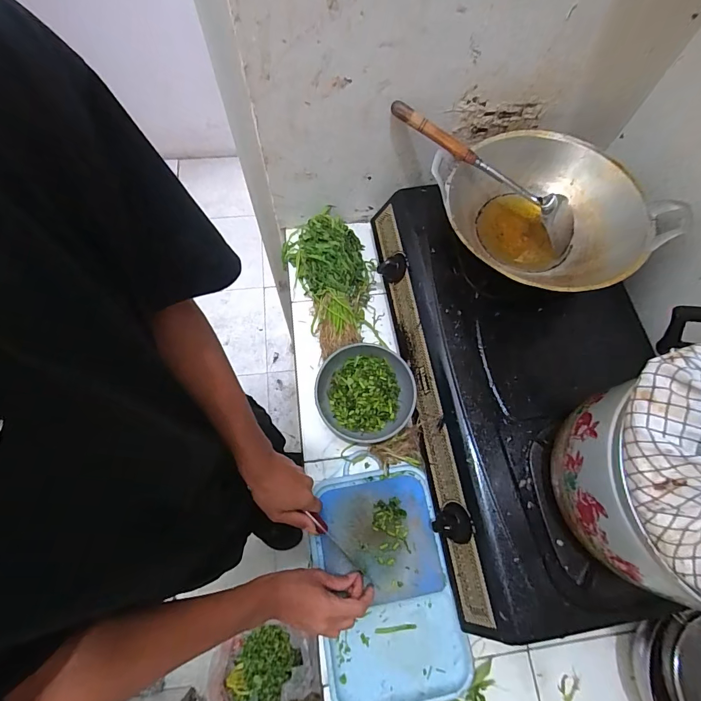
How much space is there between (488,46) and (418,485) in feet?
2.07

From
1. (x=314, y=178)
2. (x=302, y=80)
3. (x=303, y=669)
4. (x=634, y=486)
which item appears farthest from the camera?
(x=303, y=669)

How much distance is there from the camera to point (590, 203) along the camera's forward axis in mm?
599

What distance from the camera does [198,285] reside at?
0.36m

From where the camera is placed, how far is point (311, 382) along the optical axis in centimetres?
68.8

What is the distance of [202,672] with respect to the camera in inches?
45.75

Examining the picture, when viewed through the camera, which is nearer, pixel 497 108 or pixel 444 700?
pixel 444 700

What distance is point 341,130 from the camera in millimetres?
589

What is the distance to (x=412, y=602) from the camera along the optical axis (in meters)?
0.56

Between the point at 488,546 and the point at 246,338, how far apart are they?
124.2cm

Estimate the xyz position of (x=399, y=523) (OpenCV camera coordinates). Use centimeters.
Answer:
(7.5, 26.3, 57.8)

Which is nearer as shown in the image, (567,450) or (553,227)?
(567,450)

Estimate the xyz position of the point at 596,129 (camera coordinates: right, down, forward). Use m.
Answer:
(0.413, -0.372, 0.639)

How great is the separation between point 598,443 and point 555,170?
1.502ft

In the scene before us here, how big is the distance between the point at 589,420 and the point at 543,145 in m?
0.45

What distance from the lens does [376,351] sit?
0.64 metres

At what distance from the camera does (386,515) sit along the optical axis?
581mm

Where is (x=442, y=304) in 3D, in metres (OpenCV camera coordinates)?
(0.146, -0.074, 0.606)

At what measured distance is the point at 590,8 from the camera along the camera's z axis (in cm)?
48.3

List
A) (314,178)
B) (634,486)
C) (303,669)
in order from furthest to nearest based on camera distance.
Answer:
(303,669) → (314,178) → (634,486)

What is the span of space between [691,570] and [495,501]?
8.41 inches

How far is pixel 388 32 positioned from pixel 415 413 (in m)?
0.52

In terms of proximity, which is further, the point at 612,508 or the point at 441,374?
the point at 441,374
